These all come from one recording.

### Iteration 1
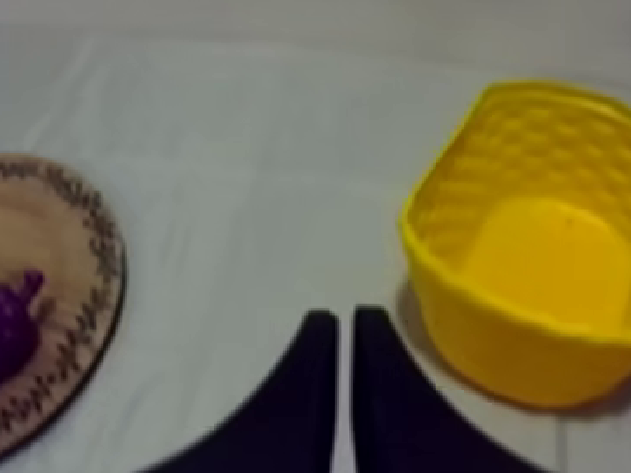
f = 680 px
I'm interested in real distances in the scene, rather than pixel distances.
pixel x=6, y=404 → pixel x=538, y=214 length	0.418 m
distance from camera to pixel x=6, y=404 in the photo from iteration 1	0.410 m
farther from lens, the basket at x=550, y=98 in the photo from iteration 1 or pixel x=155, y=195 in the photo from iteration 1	pixel x=155, y=195 in the photo from iteration 1

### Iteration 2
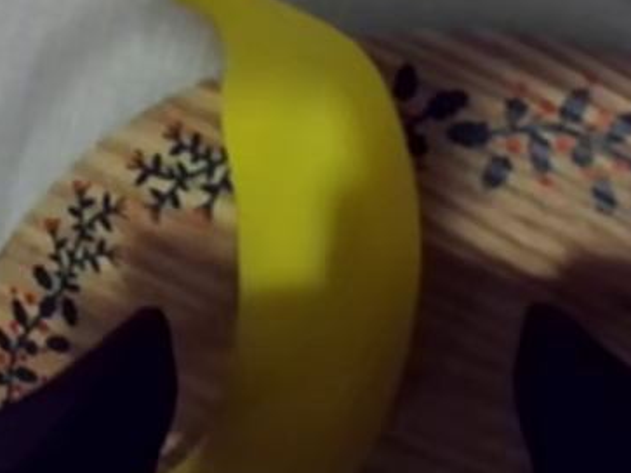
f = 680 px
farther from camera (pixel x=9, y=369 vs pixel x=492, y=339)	pixel x=9, y=369
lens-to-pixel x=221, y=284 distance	0.155 m

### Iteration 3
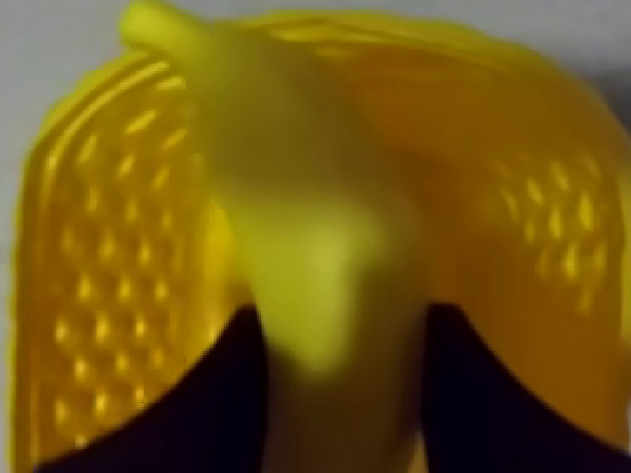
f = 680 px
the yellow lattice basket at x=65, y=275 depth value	0.201 m
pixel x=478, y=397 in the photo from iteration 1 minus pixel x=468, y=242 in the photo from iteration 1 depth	-0.075 m
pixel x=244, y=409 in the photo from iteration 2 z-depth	0.124 m
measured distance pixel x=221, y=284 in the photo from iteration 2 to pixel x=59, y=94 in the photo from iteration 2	0.069 m
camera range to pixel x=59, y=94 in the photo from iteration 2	0.169 m
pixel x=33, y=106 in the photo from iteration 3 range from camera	0.311 m
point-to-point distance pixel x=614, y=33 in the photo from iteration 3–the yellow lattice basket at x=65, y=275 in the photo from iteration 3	0.244 m
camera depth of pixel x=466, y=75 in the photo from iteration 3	0.181 m
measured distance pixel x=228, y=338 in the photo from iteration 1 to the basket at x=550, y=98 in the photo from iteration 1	0.288 m
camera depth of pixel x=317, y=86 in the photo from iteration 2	0.114 m
